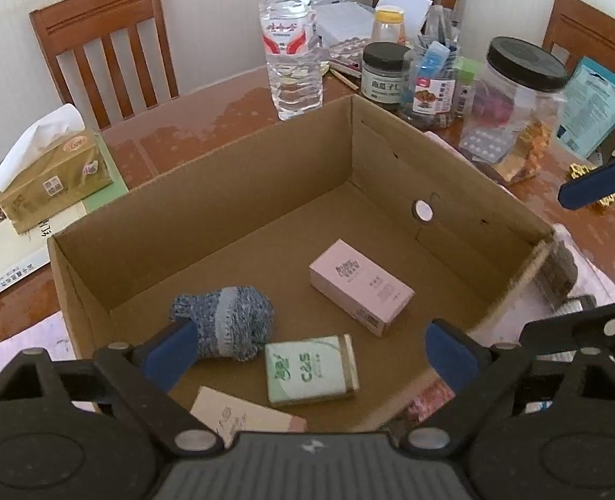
Input: 50 centimeters: is the point at x=584, y=121 farther than that from the camera?
Output: yes
Input: Please tell me the depth of the point at x=588, y=167 as seen from the camera. [cm] Round it.
Output: 43
Input: is the point at x=3, y=89 behind the point at x=322, y=407 depth-wise
Output: yes
Input: Compute the depth of the point at x=549, y=56 in camera coordinates. [cm] Round it.
Output: 35
Input: I want to know how far the point at x=549, y=56 is from the point at x=253, y=277. [cm] Round it.
Output: 40
Input: Report the point-to-point distance between the point at x=471, y=250 and the point at x=588, y=167. [cm] Round it.
Output: 29
